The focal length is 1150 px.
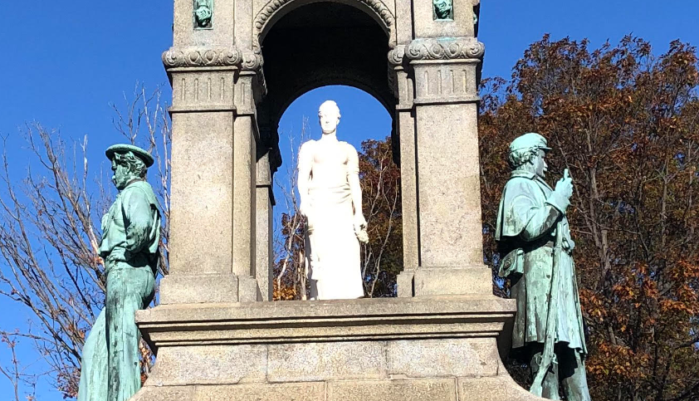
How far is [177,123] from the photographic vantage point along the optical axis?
377 inches

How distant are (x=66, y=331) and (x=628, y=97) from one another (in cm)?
1162

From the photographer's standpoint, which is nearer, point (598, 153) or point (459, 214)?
point (459, 214)

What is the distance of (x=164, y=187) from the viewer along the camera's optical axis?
22.9 m

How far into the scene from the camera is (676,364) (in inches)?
797

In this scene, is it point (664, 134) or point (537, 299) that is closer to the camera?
point (537, 299)

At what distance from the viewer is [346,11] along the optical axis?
12.2 meters

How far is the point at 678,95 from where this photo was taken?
23256mm

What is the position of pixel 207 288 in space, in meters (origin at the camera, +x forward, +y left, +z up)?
(9.08, 1.12, -0.70)

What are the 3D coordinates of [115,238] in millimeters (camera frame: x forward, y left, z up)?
(9352, 1904, -311)

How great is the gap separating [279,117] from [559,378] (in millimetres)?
4581

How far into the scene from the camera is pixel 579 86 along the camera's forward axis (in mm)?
24171

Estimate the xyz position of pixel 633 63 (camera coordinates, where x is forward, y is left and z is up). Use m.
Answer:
(24.03, -5.92, 2.85)

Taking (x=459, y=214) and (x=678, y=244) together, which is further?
(x=678, y=244)

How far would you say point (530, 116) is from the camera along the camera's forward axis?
23.9 meters

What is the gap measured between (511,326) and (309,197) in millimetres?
2457

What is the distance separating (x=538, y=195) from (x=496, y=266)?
1384 centimetres

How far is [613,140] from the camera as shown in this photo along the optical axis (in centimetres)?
2227

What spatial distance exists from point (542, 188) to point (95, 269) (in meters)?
14.8

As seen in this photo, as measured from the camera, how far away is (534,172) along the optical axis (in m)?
9.54

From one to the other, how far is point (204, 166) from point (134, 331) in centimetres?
146
